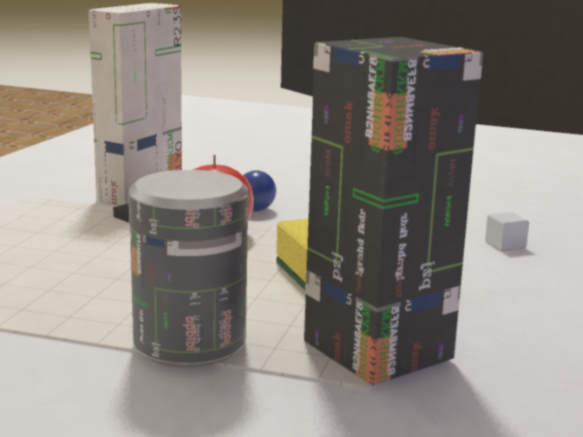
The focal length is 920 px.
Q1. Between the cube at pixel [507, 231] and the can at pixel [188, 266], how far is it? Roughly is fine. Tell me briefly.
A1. Around 35 cm, point to point.

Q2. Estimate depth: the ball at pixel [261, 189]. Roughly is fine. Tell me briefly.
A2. Maybe 87 cm.

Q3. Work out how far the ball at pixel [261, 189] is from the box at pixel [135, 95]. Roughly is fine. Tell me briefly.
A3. About 15 cm.

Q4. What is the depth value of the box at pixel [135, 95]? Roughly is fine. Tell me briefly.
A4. I'd estimate 88 cm.

